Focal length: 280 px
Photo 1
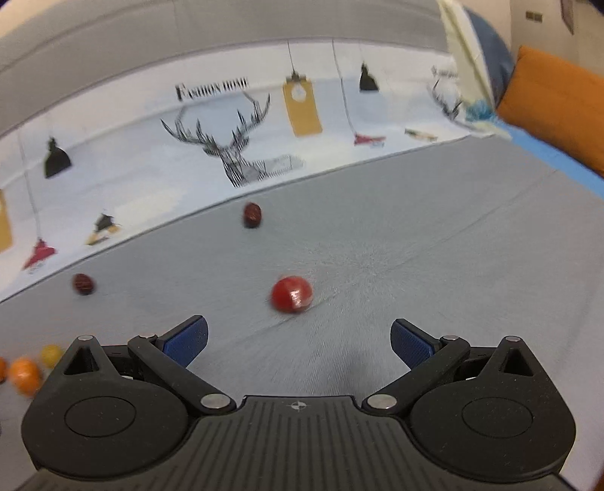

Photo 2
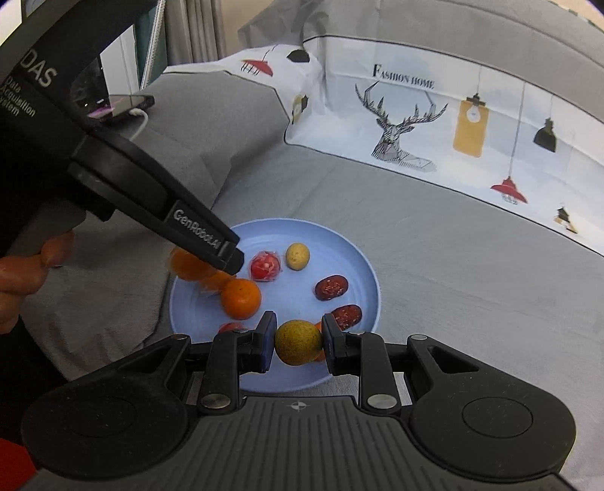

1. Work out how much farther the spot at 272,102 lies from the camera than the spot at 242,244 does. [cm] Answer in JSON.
{"result_cm": 9.5}
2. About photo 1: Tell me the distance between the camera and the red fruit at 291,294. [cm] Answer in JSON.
{"result_cm": 21.8}
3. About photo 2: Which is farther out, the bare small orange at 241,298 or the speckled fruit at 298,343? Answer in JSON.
{"result": "bare small orange"}
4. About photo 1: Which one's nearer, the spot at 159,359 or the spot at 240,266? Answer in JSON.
{"result": "spot at 159,359"}
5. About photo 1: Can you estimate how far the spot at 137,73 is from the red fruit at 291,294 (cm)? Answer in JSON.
{"result_cm": 43.0}
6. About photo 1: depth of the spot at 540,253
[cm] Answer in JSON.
{"result_cm": 24.6}
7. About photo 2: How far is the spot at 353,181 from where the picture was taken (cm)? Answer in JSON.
{"result_cm": 42.8}
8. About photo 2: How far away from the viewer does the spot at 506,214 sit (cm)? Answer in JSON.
{"result_cm": 36.9}
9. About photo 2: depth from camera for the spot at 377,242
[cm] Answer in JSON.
{"result_cm": 33.4}
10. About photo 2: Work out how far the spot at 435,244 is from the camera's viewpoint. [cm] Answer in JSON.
{"result_cm": 32.9}
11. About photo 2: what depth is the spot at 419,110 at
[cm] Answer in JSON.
{"result_cm": 47.6}
